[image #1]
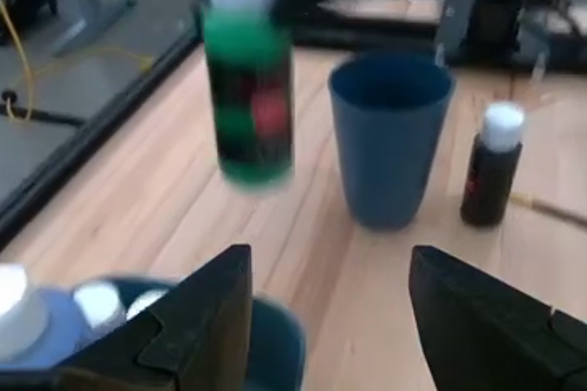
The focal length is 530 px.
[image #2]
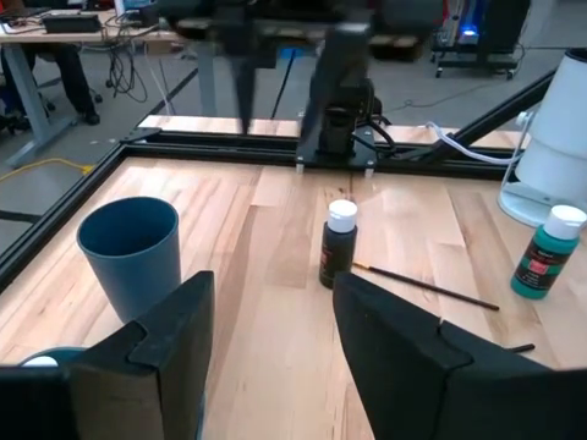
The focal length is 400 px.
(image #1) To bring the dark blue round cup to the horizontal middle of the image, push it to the left.
